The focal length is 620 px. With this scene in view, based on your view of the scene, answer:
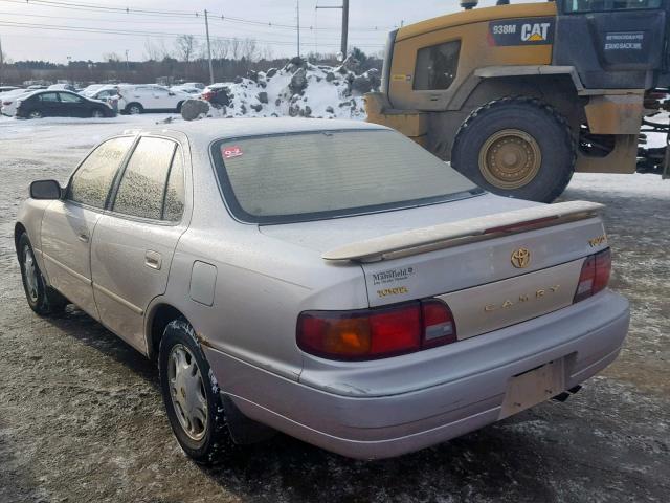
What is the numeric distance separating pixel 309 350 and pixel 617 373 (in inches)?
91.4

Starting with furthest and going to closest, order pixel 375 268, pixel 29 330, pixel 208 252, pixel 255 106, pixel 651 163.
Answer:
pixel 255 106
pixel 651 163
pixel 29 330
pixel 208 252
pixel 375 268

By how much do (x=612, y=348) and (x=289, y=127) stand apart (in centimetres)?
199

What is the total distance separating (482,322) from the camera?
236 cm

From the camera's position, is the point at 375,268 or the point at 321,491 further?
the point at 321,491

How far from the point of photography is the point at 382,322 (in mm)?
2162

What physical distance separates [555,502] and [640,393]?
1202mm

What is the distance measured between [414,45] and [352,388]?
736 centimetres

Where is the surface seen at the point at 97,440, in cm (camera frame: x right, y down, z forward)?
(-118, 94, 309)

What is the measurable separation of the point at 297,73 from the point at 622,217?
1651 cm

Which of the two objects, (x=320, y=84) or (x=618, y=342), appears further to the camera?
(x=320, y=84)

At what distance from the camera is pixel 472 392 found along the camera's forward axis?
225 centimetres

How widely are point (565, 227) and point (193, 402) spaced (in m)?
1.84

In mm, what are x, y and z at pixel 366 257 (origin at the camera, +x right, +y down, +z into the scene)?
(110, 20, 2143)

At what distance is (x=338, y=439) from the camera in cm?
219

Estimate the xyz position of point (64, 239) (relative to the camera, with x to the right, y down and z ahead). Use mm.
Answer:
(-1752, -78, 4020)

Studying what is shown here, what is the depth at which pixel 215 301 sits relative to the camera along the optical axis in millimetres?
2537

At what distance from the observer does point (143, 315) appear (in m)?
3.11

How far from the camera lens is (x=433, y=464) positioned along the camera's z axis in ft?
9.29

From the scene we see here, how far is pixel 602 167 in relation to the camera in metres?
7.67

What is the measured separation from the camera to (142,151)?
350cm

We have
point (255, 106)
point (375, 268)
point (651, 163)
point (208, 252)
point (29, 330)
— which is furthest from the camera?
point (255, 106)

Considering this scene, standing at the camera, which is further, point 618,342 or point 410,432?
point 618,342
